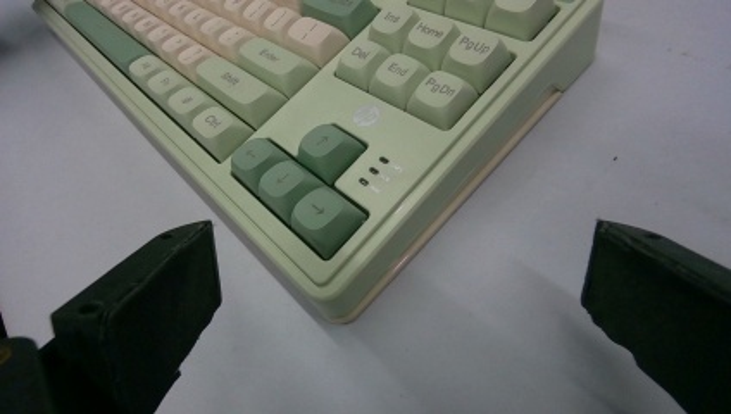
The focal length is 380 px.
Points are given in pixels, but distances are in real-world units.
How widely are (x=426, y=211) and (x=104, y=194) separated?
0.161 m

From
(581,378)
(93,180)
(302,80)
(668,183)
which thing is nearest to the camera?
(581,378)

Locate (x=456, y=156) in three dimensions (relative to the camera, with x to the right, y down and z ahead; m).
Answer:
(0.029, -0.016, 0.118)

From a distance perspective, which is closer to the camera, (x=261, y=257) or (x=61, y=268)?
(x=261, y=257)

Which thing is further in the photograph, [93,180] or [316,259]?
[93,180]

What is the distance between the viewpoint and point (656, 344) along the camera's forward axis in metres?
0.068

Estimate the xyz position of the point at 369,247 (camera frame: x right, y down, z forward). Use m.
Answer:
(0.001, 0.012, 0.110)

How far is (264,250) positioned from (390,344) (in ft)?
0.161

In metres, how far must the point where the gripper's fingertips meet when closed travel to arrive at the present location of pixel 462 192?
0.033

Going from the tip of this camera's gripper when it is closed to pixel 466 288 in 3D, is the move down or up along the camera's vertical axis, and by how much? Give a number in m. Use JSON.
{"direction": "down", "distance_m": 0.020}

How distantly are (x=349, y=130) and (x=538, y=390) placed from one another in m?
0.099

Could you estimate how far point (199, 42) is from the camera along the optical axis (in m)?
0.191

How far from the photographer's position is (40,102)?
24.7 centimetres

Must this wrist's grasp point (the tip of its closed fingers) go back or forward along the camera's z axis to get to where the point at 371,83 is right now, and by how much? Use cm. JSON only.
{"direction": "forward", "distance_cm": 2.4}

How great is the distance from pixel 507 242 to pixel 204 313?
9.3cm

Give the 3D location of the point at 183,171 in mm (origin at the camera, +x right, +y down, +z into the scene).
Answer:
(-83, -16, 172)

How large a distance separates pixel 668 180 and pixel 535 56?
6.0 centimetres

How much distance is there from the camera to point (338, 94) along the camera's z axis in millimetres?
143

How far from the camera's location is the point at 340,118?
0.451 feet

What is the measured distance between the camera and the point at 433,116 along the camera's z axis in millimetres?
122

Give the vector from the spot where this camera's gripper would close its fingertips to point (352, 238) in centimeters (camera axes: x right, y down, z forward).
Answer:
(-1.2, 0.3, -0.1)

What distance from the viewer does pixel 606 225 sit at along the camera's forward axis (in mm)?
78

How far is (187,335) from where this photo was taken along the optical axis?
0.251ft

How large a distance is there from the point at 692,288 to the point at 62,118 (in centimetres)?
30.3

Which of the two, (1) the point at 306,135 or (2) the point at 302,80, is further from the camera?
(2) the point at 302,80

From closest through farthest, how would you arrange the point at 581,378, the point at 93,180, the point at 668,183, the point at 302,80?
the point at 581,378 < the point at 668,183 < the point at 302,80 < the point at 93,180

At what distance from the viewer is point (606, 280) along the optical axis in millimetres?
78
